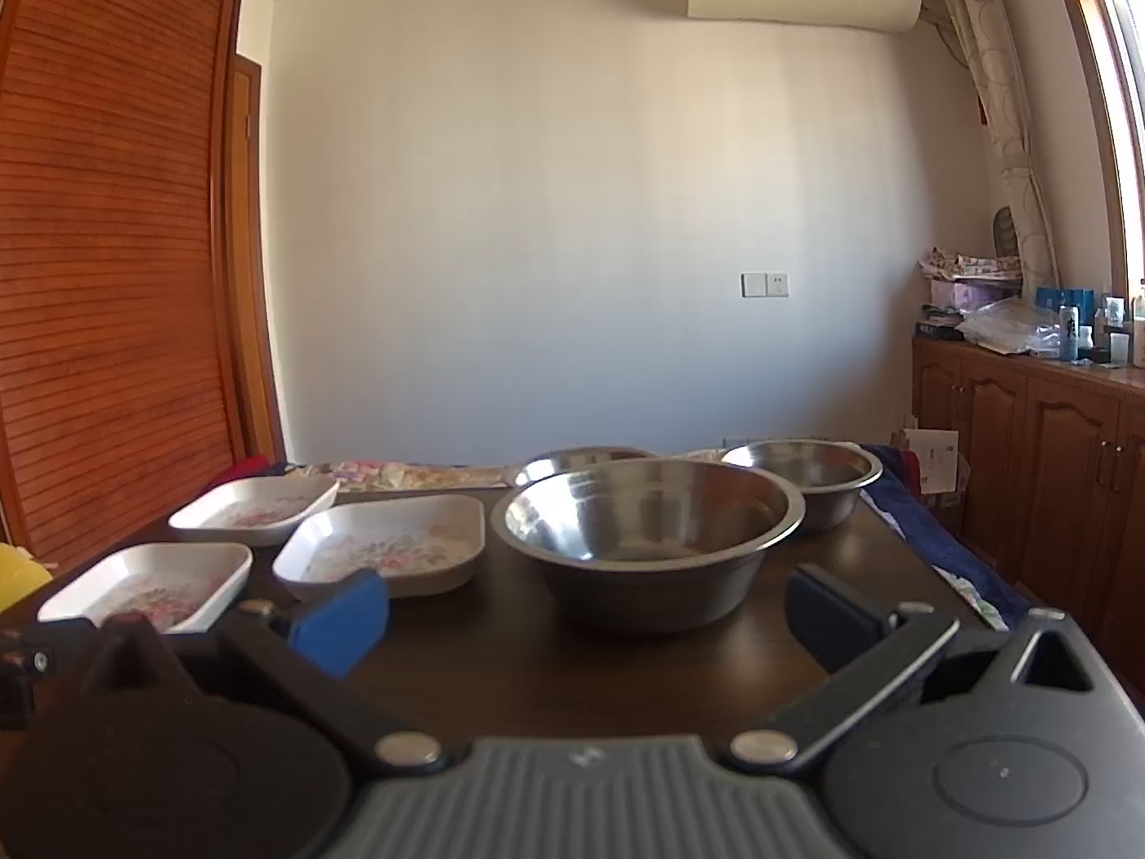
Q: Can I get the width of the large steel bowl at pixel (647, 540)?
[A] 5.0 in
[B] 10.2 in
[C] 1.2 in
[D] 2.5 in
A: [A] 5.0 in
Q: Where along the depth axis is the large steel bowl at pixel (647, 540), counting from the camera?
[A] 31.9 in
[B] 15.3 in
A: [B] 15.3 in
